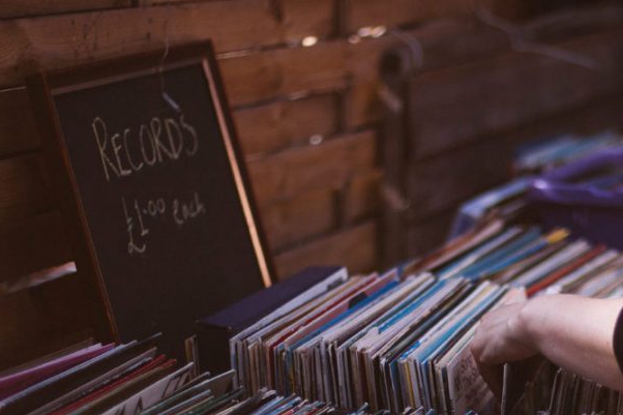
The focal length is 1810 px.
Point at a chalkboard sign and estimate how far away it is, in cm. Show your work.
Pixel: (153, 189)
Edge pixels: (117, 60), (191, 331)
Size in pixels = sqrt((191 - 117)^2 + (331 - 60)^2) = 281 px
Actual size ≈ 42.0 cm
Depth = focal length * actual size / size in pixels = 1810 * 42.0 / 281 = 270.5 cm
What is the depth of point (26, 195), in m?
2.608
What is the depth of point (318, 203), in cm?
330.4
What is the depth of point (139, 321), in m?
2.628
